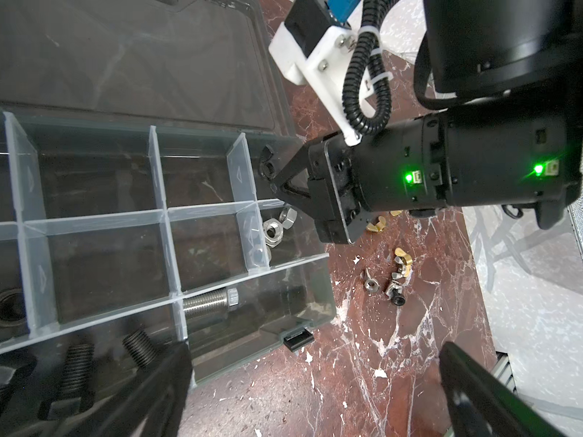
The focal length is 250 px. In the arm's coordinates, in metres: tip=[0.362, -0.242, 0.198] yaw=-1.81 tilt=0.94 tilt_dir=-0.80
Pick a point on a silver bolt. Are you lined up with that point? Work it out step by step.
Silver bolt: at (208, 300)
Where the gripper would land if it went straight down: (201, 320)
Error right in the image ≈ 0.000 m
Error up in the image ≈ 0.016 m
Image right, in the arm's axes = (cos(yaw), sin(yaw)) = (cos(-1.81), sin(-1.81)) = (-0.237, -0.972)
Image up, in the arm's axes = (-sin(yaw), cos(yaw)) = (0.972, -0.237)
Move = error right × image right + error up × image up = 0.000 × (-0.237, -0.972) + 0.016 × (0.972, -0.237) = (0.016, -0.004) m
New position = tip + move = (0.362, -0.242) + (0.016, -0.004) = (0.378, -0.246) m
Distance to move = √(0.016² + (-0.004)²) = 0.016 m
Lined up (within 0.02 m)? 0.016 < 0.02, so yes
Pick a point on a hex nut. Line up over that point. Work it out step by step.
Hex nut: at (369, 283)
Where the gripper would land if it went straight down: (201, 320)
Error right in the image ≈ 0.235 m
Error up in the image ≈ 0.038 m
Image right, in the arm's axes = (cos(yaw), sin(yaw)) = (cos(-1.81), sin(-1.81)) = (-0.237, -0.972)
Image up, in the arm's axes = (-sin(yaw), cos(yaw)) = (0.972, -0.237)
Move = error right × image right + error up × image up = 0.235 × (-0.237, -0.972) + 0.038 × (0.972, -0.237) = (-0.019, -0.237) m
New position = tip + move = (0.362, -0.242) + (-0.019, -0.237) = (0.343, -0.479) m
Distance to move = √((-0.019)² + (-0.237)²) = 0.238 m
Lined up before moving (within 0.02 m)? 0.238 ≥ 0.02, so no
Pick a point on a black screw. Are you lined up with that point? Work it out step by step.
Black screw: at (396, 299)
Where the gripper would land if it went straight down: (201, 320)
Error right in the image ≈ 0.297 m
Error up in the image ≈ 0.015 m
Image right, in the arm's axes = (cos(yaw), sin(yaw)) = (cos(-1.81), sin(-1.81)) = (-0.237, -0.972)
Image up, in the arm's axes = (-sin(yaw), cos(yaw)) = (0.972, -0.237)
Move = error right × image right + error up × image up = 0.297 × (-0.237, -0.972) + 0.015 × (0.972, -0.237) = (-0.056, -0.292) m
New position = tip + move = (0.362, -0.242) + (-0.056, -0.292) = (0.306, -0.534) m
Distance to move = √((-0.056)² + (-0.292)²) = 0.297 m
Lined up (within 0.02 m)? 0.297 ≥ 0.02, so no
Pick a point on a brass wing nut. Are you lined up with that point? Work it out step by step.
Brass wing nut: at (403, 259)
Where the gripper would land if it went straight down: (201, 320)
Error right in the image ≈ 0.316 m
Error up in the image ≈ 0.077 m
Image right, in the arm's axes = (cos(yaw), sin(yaw)) = (cos(-1.81), sin(-1.81)) = (-0.237, -0.972)
Image up, in the arm's axes = (-sin(yaw), cos(yaw)) = (0.972, -0.237)
Move = error right × image right + error up × image up = 0.316 × (-0.237, -0.972) + 0.077 × (0.972, -0.237) = (0.000, -0.325) m
New position = tip + move = (0.362, -0.242) + (0.000, -0.325) = (0.362, -0.567) m
Distance to move = √(0.000² + (-0.325)²) = 0.325 m
Lined up (within 0.02 m)? 0.325 ≥ 0.02, so no
